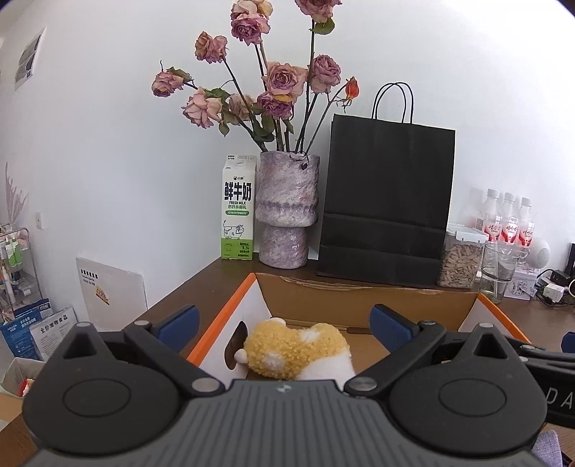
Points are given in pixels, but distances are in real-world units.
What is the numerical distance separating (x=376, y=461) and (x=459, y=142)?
681 mm

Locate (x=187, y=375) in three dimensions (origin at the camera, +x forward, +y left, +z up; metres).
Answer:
(0.063, 0.026, -0.037)

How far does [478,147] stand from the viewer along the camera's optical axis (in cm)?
50.2

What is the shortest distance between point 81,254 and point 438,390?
3.986 ft

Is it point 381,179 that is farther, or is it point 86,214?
point 86,214

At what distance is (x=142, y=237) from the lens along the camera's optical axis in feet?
2.54

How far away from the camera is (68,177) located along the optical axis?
81.0 centimetres

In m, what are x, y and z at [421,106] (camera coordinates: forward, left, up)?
(0.515, -0.320, 0.313)

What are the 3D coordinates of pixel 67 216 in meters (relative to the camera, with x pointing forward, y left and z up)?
(0.855, 0.917, 0.102)

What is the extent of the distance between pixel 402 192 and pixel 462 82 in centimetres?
36.6

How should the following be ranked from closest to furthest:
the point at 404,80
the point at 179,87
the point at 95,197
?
1. the point at 179,87
2. the point at 404,80
3. the point at 95,197

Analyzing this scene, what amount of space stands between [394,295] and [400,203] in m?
0.23

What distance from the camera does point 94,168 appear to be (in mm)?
762

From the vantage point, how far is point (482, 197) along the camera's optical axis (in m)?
0.53

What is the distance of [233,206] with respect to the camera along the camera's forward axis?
57.2 cm

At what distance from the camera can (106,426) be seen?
0.04 m

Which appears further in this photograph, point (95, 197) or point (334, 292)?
point (95, 197)

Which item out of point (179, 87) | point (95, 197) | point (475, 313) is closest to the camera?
point (475, 313)

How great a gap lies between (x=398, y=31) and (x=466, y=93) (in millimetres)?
229

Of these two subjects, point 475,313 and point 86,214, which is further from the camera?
point 86,214

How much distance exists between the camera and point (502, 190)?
1.666 feet

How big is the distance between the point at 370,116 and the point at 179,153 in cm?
50.7

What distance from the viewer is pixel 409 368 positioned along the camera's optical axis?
0.218 feet
